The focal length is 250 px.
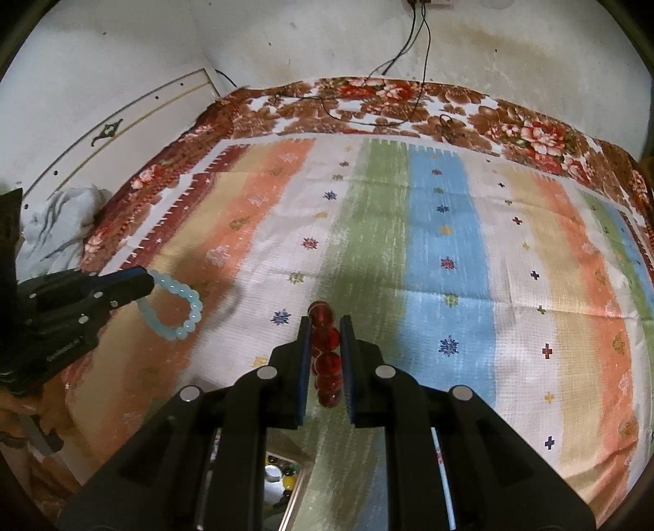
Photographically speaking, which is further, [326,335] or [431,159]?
[431,159]

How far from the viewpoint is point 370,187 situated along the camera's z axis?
0.422 metres

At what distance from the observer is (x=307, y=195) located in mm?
422

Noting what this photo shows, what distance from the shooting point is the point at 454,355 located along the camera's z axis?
0.229m

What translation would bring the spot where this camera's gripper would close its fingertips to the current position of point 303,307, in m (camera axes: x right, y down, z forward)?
(-0.028, 0.013, 0.157)

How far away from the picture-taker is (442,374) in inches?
8.60

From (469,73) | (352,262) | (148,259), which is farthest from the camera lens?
(469,73)

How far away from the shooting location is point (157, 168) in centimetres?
58.6

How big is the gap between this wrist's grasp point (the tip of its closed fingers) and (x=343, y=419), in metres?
0.134

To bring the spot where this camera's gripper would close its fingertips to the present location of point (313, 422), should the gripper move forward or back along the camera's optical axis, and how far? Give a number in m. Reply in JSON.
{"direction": "forward", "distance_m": 0.076}

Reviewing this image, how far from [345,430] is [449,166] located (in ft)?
1.653

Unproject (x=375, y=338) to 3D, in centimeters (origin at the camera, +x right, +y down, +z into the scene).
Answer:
(5.1, 7.9, 25.5)

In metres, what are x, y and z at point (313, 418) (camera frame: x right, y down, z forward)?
(-0.013, 0.147, 0.208)

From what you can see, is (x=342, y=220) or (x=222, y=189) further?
(x=222, y=189)

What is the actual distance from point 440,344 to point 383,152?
41.5 centimetres

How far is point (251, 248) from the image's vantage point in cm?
35.2

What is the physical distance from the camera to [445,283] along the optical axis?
0.937 feet

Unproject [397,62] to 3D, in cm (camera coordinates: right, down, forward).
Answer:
(25.5, -73.7, 66.8)

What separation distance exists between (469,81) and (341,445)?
41.61 inches

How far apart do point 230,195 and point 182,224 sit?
110 millimetres

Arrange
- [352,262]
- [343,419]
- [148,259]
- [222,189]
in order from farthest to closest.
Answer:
[222,189] → [148,259] → [352,262] → [343,419]

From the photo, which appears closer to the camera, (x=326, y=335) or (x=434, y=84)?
(x=326, y=335)

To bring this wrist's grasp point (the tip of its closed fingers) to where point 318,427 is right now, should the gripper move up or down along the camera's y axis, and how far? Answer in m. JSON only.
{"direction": "down", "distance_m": 0.118}

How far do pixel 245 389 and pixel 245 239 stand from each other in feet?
1.056

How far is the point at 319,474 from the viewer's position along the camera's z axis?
6.65 inches

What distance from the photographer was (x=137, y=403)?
20.3 cm

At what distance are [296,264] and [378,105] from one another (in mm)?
636
